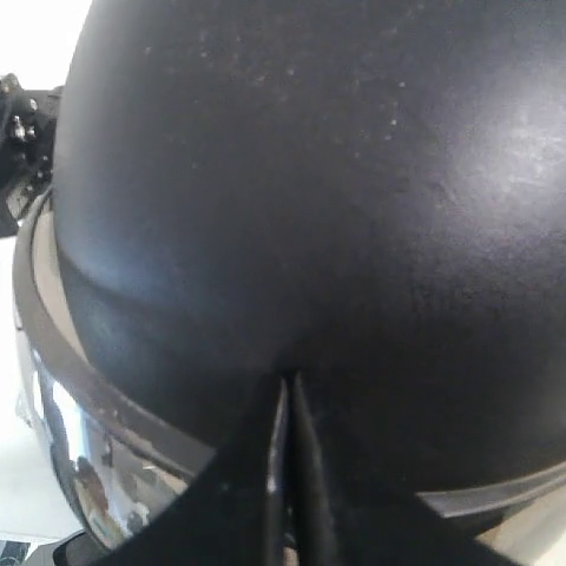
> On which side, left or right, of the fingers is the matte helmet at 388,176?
It's right for the matte helmet at 388,176.
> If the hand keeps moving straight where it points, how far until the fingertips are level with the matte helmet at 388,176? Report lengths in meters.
Around 0.006m to go.
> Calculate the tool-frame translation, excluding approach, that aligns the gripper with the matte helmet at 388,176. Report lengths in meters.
It's 0.019m right and 0.048m up in the gripper's frame.
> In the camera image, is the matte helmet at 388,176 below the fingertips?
No.
